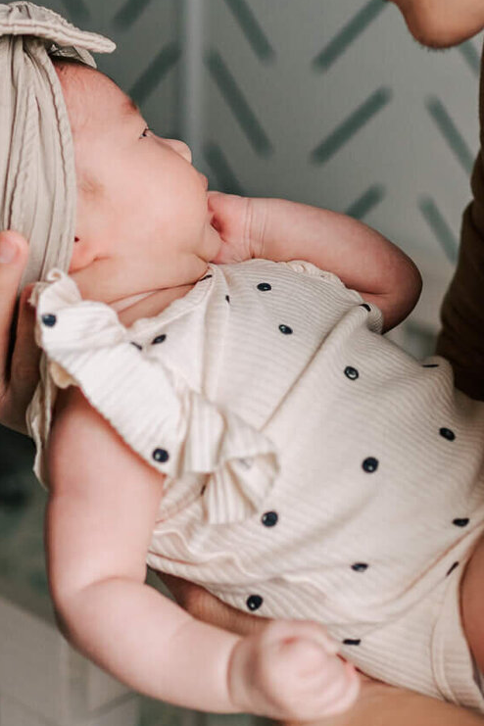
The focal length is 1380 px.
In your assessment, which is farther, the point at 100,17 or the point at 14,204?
the point at 100,17

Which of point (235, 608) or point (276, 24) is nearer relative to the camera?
point (235, 608)

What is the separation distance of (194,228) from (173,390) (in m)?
0.16

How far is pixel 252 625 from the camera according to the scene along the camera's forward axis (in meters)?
0.79

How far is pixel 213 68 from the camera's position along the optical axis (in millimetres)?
1983

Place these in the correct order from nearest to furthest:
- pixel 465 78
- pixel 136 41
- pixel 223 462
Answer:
pixel 223 462 → pixel 465 78 → pixel 136 41

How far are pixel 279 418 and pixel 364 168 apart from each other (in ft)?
3.71

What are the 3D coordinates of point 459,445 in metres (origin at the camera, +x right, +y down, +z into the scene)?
(0.13, 0.05, 0.80)

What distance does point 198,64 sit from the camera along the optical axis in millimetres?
1956

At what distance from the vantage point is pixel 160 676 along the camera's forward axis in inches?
28.1

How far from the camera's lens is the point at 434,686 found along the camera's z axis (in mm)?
758

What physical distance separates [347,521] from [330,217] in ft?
0.87

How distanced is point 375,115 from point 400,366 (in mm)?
1038

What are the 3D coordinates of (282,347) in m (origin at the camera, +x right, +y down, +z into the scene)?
(0.02, -0.01, 0.80)

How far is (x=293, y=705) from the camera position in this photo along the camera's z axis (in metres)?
0.68

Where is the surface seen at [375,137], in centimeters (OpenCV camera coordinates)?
(18, -30, 182)

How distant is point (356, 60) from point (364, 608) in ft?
3.84

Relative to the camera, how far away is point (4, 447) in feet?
6.83

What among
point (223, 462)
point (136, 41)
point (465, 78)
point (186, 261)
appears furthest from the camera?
point (136, 41)

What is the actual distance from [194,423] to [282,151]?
4.16 ft

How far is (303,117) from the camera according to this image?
190 centimetres

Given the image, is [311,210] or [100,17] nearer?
[311,210]

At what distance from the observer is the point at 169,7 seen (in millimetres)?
2000
